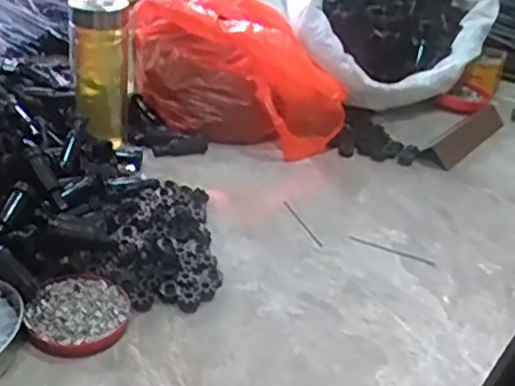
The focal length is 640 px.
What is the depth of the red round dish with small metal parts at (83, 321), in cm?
51.0
